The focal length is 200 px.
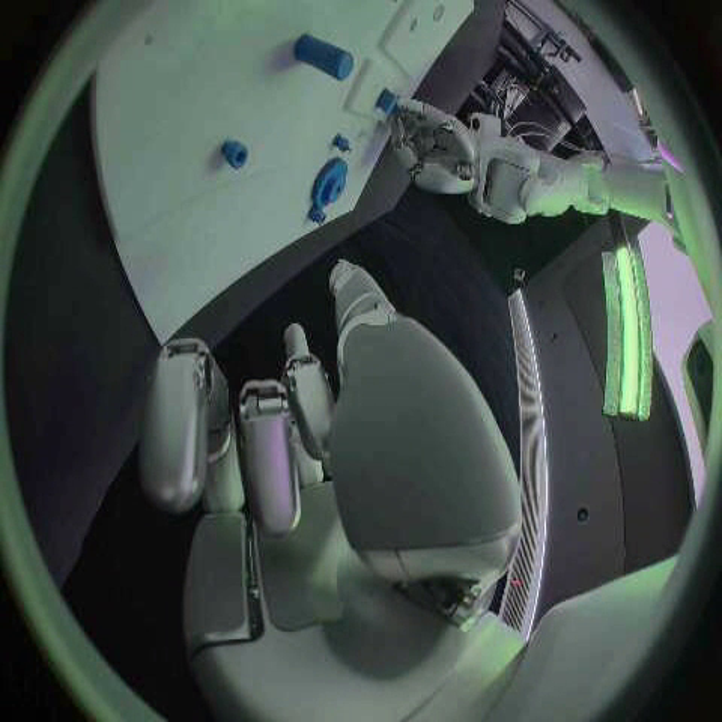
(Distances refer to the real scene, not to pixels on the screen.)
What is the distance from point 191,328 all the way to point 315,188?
19.8 cm

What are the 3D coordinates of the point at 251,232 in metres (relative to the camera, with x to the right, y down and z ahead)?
(-0.106, -0.105, 0.177)

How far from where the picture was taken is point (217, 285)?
0.589ft

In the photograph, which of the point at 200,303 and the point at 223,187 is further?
the point at 200,303

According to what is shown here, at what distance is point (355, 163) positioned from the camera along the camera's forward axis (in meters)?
0.253

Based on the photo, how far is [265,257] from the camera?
9.19 inches

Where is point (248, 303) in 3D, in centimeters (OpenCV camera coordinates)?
(-16.0, -6.9, 27.7)

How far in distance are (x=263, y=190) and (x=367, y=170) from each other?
0.239 m

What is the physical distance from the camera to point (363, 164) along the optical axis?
0.906 feet

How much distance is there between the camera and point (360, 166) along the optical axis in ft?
0.892

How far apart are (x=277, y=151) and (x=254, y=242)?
0.285 ft

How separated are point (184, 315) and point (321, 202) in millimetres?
196

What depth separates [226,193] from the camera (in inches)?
4.62

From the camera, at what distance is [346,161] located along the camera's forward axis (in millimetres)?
230

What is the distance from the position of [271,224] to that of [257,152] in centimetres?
8.5

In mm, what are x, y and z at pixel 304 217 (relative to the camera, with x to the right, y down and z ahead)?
(-70, -158, 250)

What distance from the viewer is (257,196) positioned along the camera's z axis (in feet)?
0.493

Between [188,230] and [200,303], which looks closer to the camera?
[188,230]

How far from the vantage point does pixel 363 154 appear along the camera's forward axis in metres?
0.248

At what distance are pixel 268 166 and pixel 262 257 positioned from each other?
0.344ft
